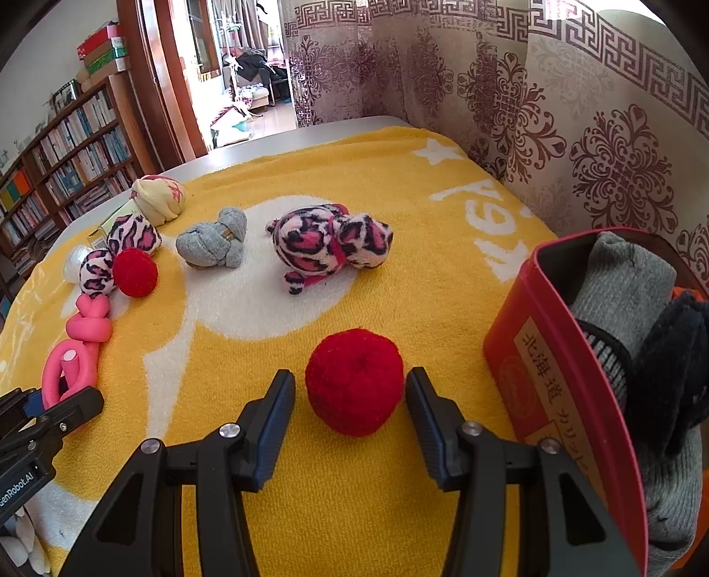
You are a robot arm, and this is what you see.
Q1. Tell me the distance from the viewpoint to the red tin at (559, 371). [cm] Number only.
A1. 7.3

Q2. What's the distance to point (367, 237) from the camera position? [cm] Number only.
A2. 14.2

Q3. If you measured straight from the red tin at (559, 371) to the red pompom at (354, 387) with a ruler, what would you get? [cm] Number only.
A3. 7.2

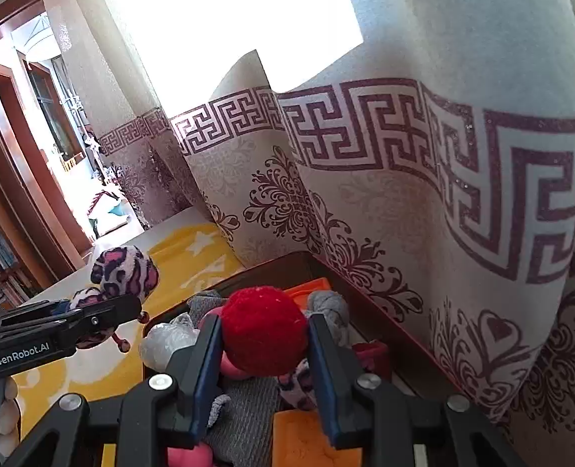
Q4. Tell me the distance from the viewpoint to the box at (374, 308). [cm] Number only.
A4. 20.2

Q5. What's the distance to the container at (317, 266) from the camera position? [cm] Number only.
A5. 28.0

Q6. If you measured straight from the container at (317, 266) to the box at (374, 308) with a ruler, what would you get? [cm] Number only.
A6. 8.7

